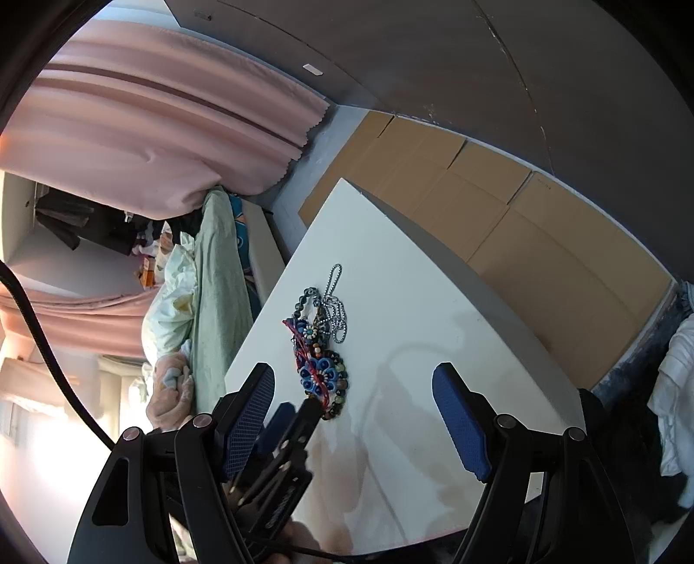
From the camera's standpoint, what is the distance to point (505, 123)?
1.440ft

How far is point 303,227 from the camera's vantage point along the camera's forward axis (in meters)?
1.279

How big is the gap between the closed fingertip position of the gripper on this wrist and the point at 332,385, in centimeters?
12.5

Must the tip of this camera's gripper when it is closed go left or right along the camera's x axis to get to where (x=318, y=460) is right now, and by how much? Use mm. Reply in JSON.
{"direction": "left", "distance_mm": 34}

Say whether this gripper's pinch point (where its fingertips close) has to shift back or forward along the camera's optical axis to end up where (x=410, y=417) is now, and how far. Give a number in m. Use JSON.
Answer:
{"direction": "forward", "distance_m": 0.051}

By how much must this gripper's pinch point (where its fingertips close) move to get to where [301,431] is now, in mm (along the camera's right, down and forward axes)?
(-37, 61, 47)

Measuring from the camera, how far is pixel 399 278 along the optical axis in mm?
215

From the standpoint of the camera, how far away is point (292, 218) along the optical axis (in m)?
1.389

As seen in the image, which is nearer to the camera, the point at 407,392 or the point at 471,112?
the point at 407,392

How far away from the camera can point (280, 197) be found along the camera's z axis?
1595mm

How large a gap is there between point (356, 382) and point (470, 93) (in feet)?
2.060

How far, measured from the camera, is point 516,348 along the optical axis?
14.9 centimetres

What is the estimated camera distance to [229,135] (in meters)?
1.176

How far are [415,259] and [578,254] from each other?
1.610ft

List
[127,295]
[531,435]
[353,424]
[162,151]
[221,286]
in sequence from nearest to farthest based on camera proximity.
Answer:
[531,435]
[353,424]
[221,286]
[162,151]
[127,295]

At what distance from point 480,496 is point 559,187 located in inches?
26.00

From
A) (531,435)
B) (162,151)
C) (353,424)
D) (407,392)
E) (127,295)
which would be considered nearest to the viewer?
(531,435)

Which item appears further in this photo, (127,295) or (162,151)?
(127,295)

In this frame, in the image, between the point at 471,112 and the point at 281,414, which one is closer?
the point at 281,414

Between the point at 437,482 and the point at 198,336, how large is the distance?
2.655 ft

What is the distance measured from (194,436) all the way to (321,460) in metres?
0.217

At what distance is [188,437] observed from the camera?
62mm

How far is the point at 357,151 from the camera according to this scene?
3.567 feet

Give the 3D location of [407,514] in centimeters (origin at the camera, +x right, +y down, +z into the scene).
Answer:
(4.4, 16.7, 15.3)

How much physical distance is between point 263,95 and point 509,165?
1281mm

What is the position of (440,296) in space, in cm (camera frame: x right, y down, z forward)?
(6.3, -0.1, 18.2)

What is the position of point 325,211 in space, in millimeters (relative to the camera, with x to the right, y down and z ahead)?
(-32, -108, 321)
